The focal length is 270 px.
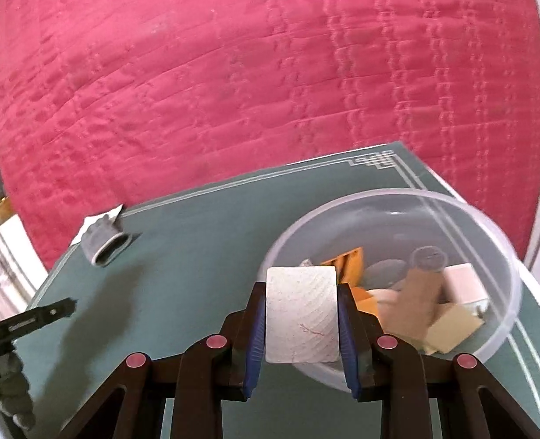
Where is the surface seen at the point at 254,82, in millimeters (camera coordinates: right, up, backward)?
(-34, 249, -449)

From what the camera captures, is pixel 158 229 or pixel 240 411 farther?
pixel 158 229

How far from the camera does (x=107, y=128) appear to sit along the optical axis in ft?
1.645

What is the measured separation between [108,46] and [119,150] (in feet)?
0.784

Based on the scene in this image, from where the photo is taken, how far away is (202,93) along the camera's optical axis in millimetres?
465

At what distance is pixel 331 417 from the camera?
0.141m

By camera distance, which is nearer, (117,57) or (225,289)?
(225,289)

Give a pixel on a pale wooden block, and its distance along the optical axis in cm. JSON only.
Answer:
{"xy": [301, 313], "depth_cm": 10.4}

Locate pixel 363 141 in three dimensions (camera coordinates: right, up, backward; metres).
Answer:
(0.178, 0.153, -0.488)

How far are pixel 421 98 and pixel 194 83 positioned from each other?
1.440 feet

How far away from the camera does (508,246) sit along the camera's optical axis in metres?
0.159

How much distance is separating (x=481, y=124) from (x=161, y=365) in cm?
65.2

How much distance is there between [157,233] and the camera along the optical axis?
434 mm

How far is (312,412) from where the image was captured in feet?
0.486

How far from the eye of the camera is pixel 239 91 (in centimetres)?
46.0

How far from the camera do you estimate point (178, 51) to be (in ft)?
1.372

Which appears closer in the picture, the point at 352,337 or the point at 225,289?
the point at 352,337

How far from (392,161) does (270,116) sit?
0.237 meters

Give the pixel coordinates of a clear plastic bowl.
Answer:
(501, 305)
